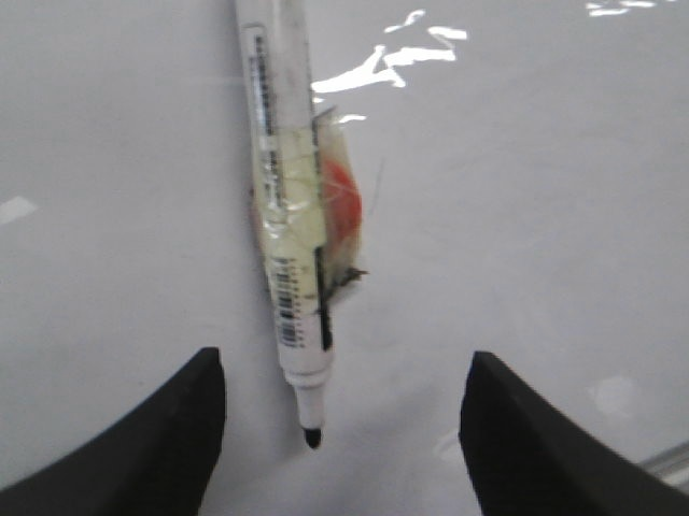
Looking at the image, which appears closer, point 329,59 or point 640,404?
point 329,59

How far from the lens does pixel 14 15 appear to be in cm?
12.7

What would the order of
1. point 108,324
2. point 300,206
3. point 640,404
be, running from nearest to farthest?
point 300,206
point 108,324
point 640,404

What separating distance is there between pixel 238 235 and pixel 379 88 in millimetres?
56

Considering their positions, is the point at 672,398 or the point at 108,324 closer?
the point at 108,324

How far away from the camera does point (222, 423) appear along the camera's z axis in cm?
11.3

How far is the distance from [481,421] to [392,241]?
65mm

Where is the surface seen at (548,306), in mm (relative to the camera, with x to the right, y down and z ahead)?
(65, 22, 170)

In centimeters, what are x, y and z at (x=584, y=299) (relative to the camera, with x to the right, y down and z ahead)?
(7.7, 2.0, 17.2)

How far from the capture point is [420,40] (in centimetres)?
14.5

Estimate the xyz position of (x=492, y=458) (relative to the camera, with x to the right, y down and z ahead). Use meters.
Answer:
(0.027, 0.041, 0.098)

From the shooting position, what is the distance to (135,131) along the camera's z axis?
0.14 meters

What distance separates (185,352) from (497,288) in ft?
0.31

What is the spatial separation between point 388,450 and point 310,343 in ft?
0.20

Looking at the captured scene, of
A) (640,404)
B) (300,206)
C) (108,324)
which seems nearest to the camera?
(300,206)

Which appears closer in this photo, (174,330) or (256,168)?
(256,168)

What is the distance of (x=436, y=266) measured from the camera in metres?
0.16

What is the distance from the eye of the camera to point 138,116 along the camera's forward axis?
137 millimetres

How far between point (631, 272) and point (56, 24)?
17.9 cm

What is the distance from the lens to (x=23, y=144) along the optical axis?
0.13 metres

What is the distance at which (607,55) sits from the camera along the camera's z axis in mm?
155

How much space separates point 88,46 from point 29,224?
0.05 m

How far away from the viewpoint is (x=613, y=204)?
16.6cm
